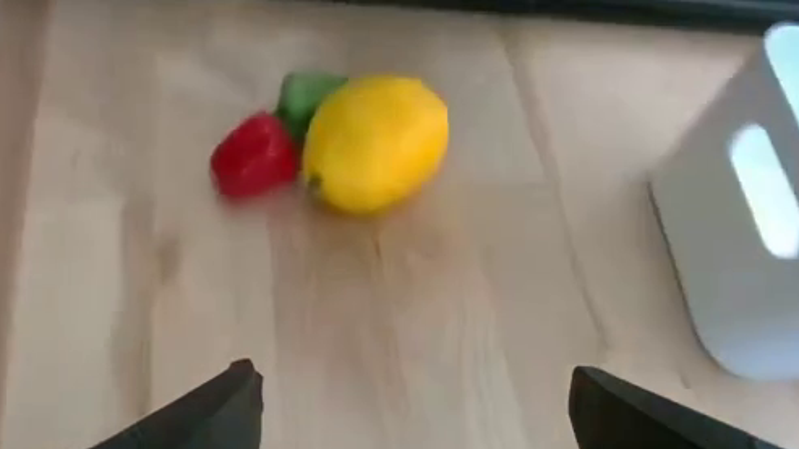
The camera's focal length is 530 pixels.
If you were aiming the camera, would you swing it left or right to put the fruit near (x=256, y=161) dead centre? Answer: left
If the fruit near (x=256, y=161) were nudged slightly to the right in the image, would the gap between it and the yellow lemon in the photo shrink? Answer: yes
